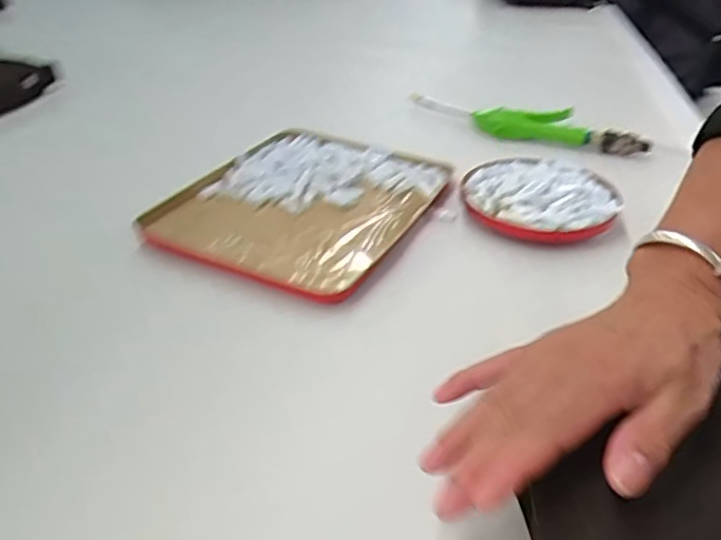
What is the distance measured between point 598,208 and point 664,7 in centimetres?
107.3

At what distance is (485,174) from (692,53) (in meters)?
1.12

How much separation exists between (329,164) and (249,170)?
0.08m

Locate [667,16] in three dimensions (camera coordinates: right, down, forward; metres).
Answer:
(0.669, -0.552, 1.355)

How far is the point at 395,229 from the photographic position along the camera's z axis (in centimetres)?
53.1

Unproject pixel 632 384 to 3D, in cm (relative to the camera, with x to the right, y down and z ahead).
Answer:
(11.6, 4.9, 26.6)

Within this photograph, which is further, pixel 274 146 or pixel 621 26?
pixel 621 26

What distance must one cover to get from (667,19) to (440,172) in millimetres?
1058

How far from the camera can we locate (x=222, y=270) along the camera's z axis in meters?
0.47

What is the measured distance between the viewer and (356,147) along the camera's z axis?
633 mm

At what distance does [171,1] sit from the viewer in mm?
1438

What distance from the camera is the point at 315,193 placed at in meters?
0.58

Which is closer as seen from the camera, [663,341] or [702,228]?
[663,341]

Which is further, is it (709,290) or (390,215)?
(390,215)

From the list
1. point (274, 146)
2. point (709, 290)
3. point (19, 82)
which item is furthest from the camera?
point (19, 82)

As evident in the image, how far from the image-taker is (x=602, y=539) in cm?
25.2

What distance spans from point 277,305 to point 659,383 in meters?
0.27

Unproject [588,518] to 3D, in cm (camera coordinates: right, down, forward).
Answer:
(9.5, 10.3, 25.8)

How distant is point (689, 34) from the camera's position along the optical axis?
4.565 feet

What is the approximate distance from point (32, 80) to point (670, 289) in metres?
0.77

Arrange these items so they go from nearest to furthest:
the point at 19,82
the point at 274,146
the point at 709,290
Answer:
the point at 709,290
the point at 274,146
the point at 19,82

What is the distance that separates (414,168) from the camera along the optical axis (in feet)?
2.02

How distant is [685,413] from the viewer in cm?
26.3
